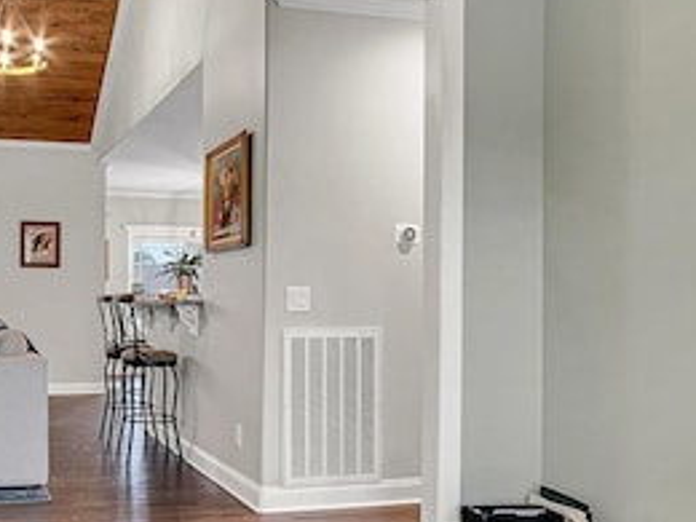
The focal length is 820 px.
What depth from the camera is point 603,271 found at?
3171 millimetres

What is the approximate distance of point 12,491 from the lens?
433 cm

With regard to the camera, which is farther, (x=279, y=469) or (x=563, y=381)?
(x=279, y=469)

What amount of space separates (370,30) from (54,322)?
5.52 metres

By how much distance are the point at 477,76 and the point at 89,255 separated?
6412mm

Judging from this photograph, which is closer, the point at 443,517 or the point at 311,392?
the point at 443,517

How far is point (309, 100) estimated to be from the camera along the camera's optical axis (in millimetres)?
4430

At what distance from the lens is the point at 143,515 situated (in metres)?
4.03

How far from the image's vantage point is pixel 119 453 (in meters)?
5.47

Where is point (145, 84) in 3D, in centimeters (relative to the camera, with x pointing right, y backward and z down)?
(-170, -671, -149)

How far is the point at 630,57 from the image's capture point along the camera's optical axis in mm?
3086

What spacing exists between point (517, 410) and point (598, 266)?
64 cm

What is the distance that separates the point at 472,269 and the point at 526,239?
26 centimetres

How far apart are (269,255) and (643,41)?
1988 mm

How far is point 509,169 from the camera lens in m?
3.42

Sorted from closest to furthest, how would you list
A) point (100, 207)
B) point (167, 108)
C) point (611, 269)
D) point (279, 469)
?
point (611, 269) < point (279, 469) < point (167, 108) < point (100, 207)

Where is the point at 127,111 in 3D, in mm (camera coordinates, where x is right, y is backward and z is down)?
(-2048, -7364, -1391)

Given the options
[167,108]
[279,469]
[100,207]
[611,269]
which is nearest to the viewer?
[611,269]

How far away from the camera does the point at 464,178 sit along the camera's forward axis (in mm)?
3335

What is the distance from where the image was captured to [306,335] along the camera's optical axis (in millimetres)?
4398

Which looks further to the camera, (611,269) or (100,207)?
(100,207)

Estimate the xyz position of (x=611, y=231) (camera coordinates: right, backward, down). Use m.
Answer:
(0.87, -3.14, -0.10)

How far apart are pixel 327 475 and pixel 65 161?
5672 millimetres
